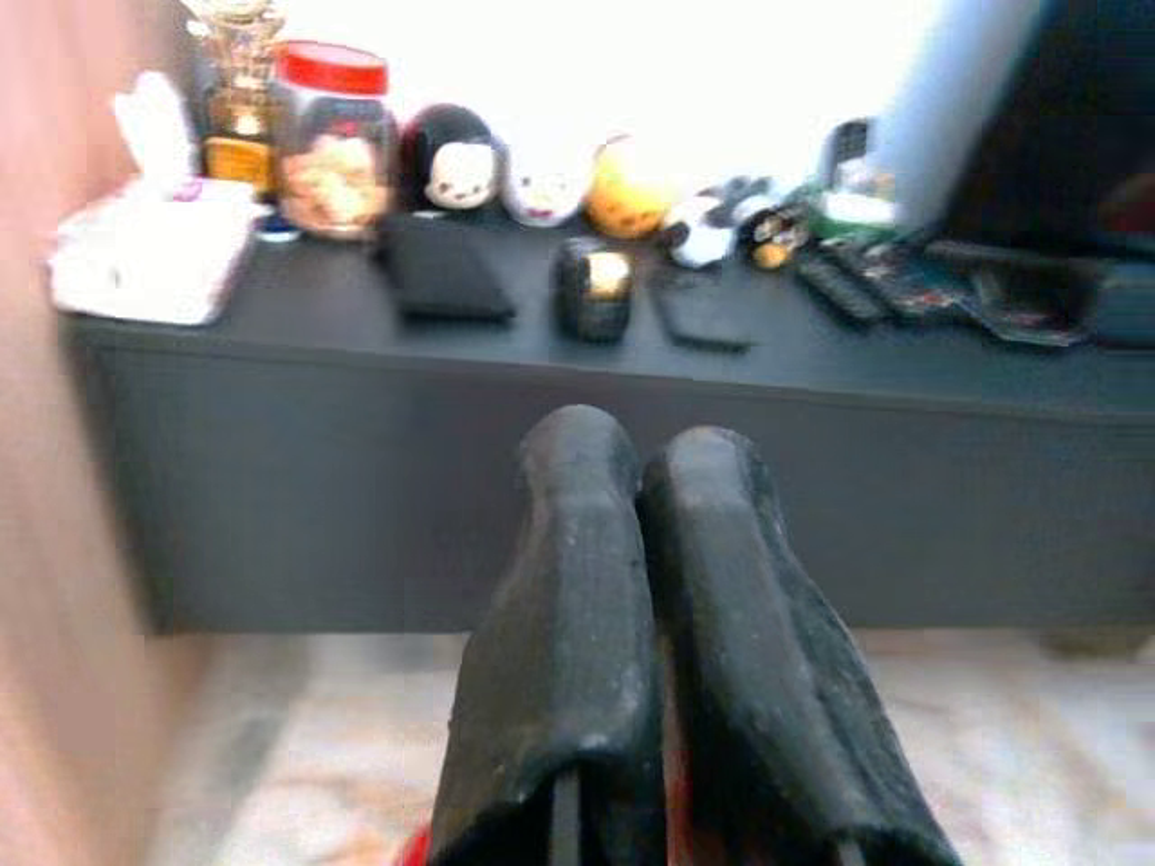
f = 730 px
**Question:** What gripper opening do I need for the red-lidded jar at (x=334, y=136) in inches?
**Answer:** The red-lidded jar at (x=334, y=136): about 4.4 inches.

